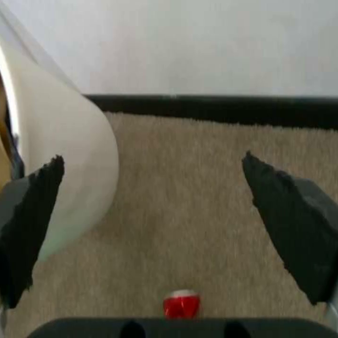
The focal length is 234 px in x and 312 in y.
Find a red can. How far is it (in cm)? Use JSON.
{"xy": [182, 304], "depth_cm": 33.6}
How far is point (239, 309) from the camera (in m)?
0.339
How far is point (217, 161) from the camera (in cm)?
45.6
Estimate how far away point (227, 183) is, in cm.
42.8
